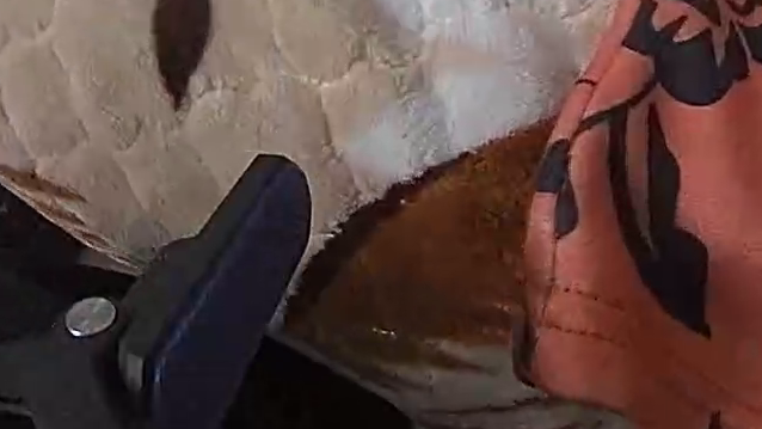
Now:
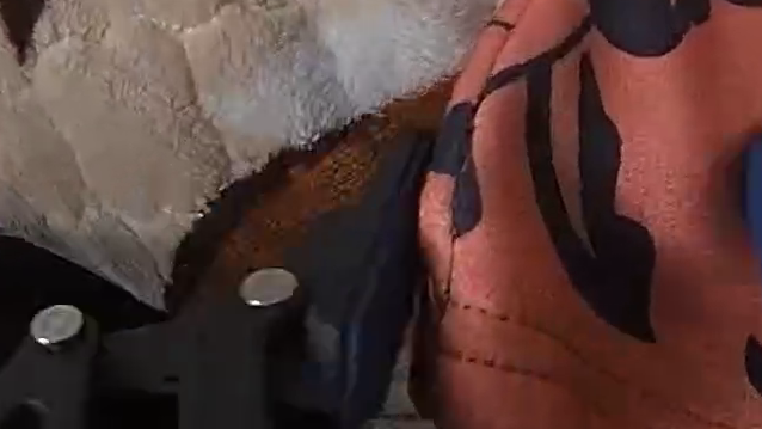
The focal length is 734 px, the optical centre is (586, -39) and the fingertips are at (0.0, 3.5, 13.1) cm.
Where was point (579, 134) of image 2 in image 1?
[648, 165]
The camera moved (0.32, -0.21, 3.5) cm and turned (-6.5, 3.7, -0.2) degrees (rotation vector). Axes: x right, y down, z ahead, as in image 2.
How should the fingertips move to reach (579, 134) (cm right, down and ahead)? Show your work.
Match in image 1: (648, 165)
Lens distortion: too large to triangulate
Depth ≈ 10.9 cm
Right of the camera = (x − centre x) × depth / focal length = (579 − 586) × 10.9 / 734 = -0.1 cm
Down from the camera = (y − centre y) × depth / focal length = (134 − (-39)) × 10.9 / 734 = 2.6 cm
From the fingertips = (right, down, depth) − fingertips = (-0.1, 2.6, 10.9) − (0.0, 3.5, 13.1) = (-0.1, -0.9, -2.2) cm
Would the fingertips close on that exact spot? maybe
